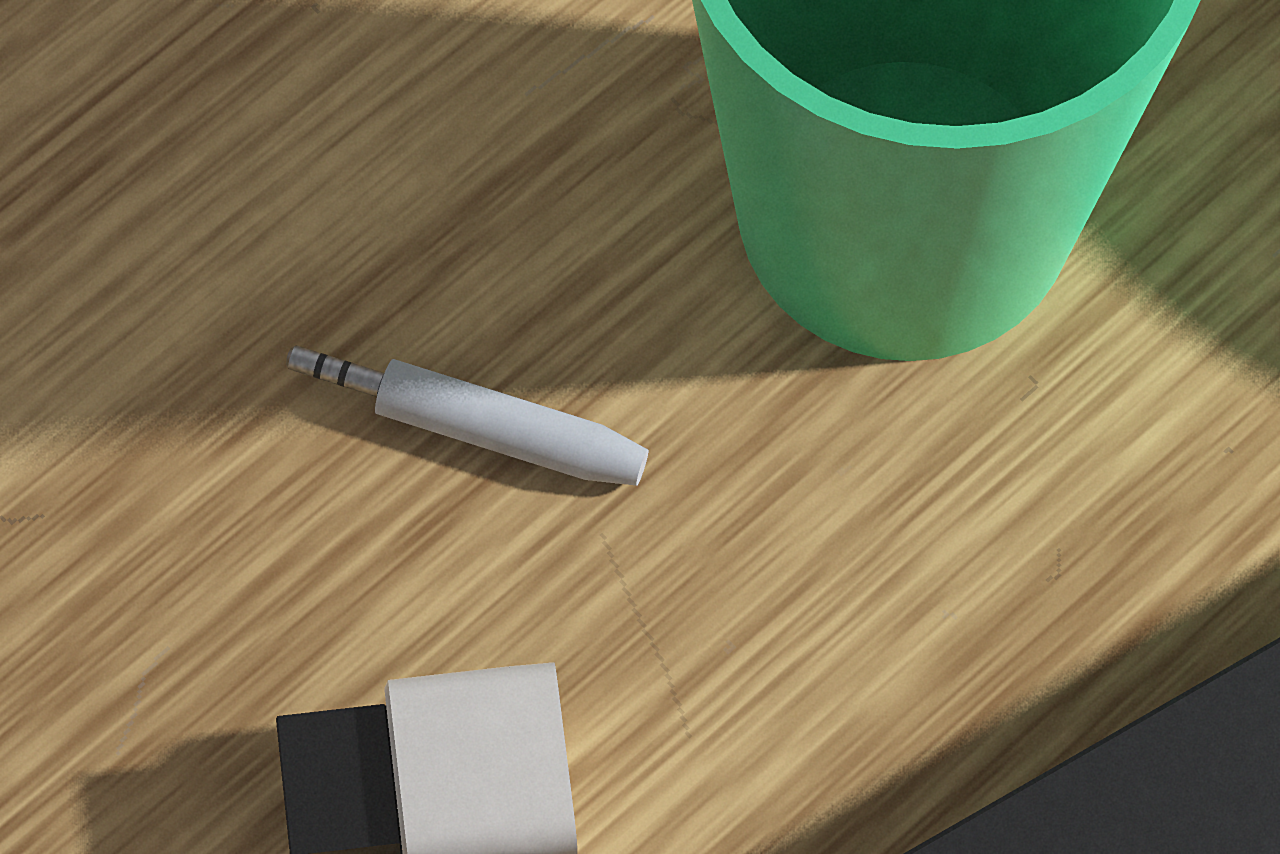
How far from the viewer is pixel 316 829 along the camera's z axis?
0.663 meters

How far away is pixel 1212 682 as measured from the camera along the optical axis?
659mm

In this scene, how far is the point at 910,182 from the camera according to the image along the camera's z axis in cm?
63.3

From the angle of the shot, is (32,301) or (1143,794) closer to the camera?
(1143,794)

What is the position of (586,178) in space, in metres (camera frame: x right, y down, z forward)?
(-0.008, -0.035, 0.716)

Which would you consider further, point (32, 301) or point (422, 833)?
point (32, 301)

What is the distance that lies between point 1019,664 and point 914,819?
0.087 ft

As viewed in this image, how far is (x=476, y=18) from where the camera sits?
28.57 inches

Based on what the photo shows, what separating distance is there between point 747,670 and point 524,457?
0.042 m

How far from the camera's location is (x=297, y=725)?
66.8cm

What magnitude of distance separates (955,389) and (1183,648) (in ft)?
0.159

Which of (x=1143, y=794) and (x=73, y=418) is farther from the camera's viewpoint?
(x=73, y=418)

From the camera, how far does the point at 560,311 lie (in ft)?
2.324

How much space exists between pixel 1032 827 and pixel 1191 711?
0.086ft

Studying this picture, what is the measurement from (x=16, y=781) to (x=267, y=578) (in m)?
0.044

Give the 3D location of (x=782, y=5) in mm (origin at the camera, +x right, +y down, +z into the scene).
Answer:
(19, -57, 692)

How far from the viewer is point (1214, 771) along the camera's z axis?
0.655 m

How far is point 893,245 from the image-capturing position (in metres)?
0.658

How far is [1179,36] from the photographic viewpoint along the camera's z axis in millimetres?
626

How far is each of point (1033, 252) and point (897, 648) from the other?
0.192ft

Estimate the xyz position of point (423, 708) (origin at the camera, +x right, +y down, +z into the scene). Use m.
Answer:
(-0.028, 0.037, 0.666)
